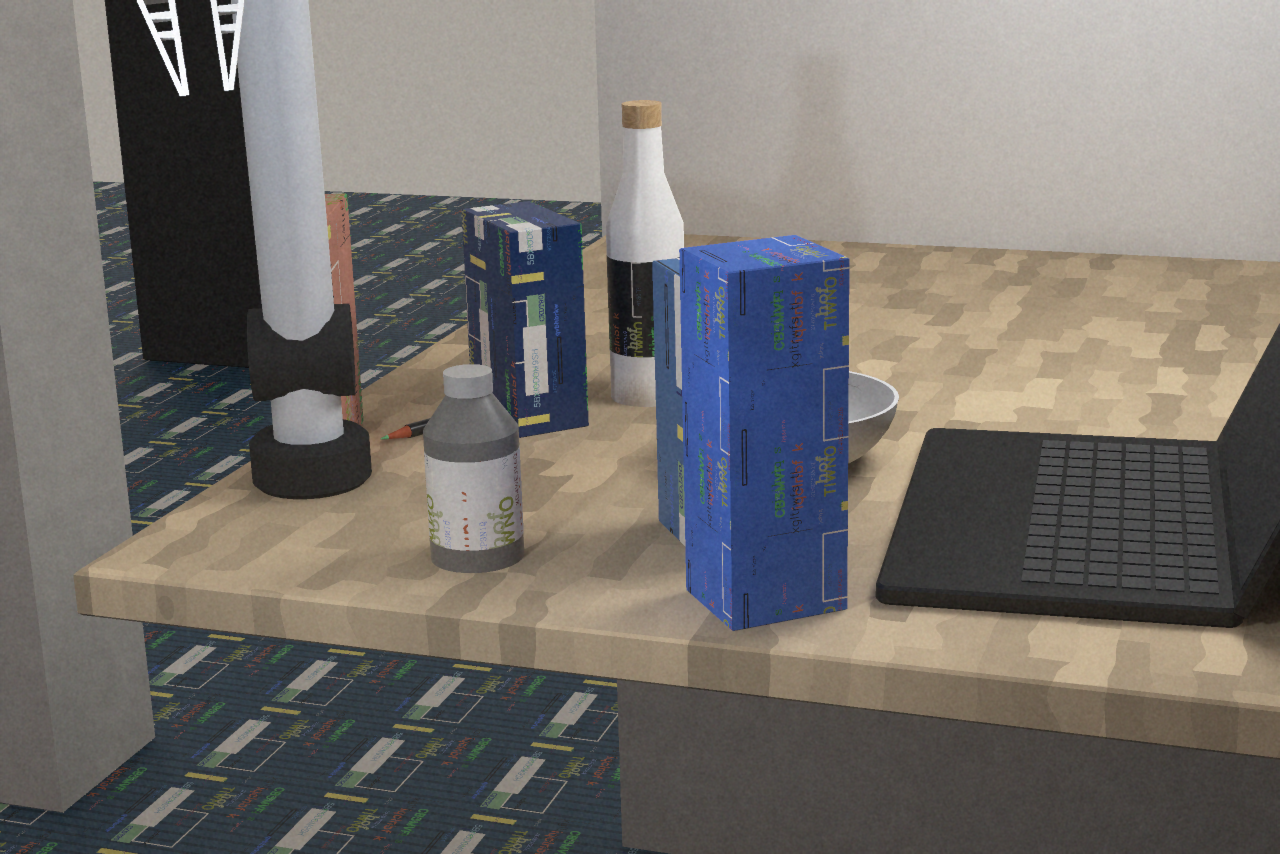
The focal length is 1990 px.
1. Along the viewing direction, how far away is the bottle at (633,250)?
It's roughly 1.51 m from the lens.
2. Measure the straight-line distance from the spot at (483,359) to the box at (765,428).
Just about 0.46 m.
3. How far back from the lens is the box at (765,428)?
Around 1.11 m.
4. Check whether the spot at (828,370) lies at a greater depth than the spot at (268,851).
no
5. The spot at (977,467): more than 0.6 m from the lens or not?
yes
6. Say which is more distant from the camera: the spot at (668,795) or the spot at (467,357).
The spot at (668,795) is the more distant one.
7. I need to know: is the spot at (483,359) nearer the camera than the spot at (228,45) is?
yes
